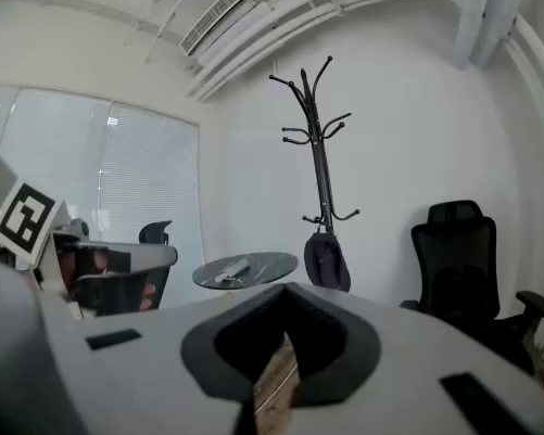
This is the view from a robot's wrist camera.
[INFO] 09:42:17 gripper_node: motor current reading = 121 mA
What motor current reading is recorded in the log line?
121 mA
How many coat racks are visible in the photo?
One coat rack
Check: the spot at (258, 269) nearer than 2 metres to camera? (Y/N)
Y.
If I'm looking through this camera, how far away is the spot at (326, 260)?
Somewhere near 0.51 metres.
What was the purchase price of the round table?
The photo cannot show that.
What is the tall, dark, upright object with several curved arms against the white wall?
It is a freestanding coat rack.
